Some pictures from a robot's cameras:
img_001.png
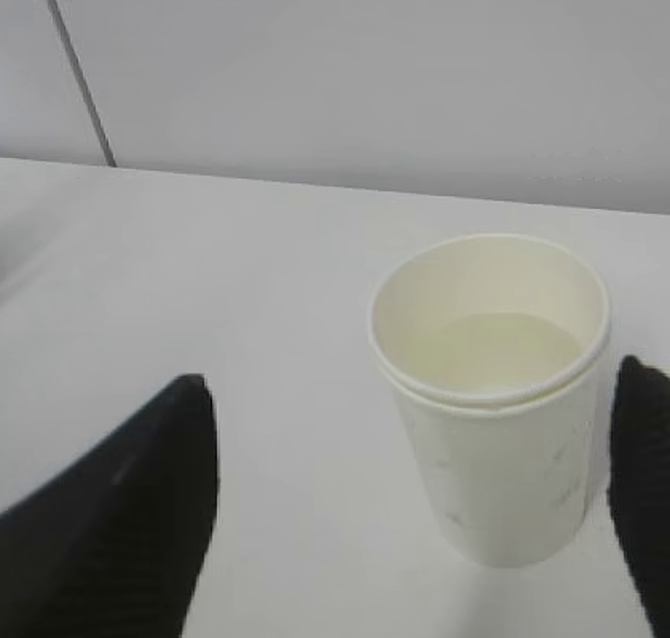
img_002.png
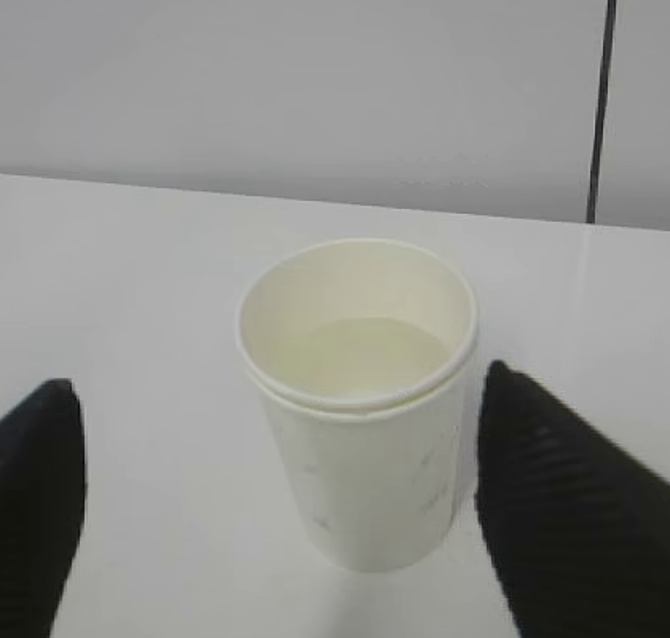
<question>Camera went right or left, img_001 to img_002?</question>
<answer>right</answer>
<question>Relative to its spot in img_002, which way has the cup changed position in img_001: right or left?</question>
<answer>right</answer>
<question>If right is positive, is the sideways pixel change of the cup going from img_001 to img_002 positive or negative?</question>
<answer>negative</answer>
